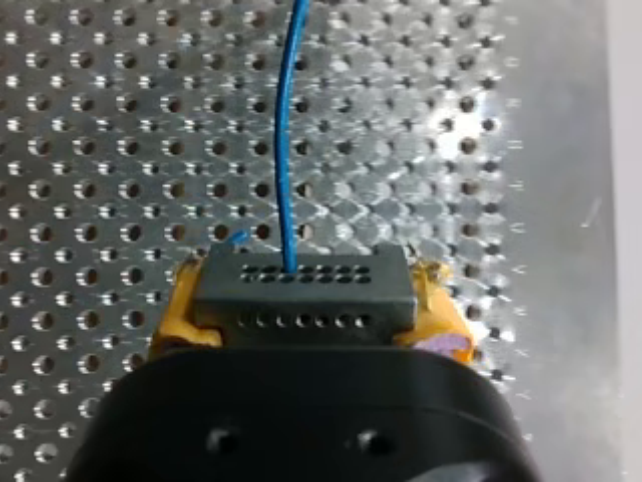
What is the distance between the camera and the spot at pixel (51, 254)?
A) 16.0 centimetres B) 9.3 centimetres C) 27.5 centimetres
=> C
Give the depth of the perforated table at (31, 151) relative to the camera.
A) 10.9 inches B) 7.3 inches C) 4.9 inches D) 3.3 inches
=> A
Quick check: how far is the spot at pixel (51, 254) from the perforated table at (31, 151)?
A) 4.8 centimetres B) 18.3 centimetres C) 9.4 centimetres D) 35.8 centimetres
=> A
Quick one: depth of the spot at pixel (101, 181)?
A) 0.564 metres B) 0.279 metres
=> B
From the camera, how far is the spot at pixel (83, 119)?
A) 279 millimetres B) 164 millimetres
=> A
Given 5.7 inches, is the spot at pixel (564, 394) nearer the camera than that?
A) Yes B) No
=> B
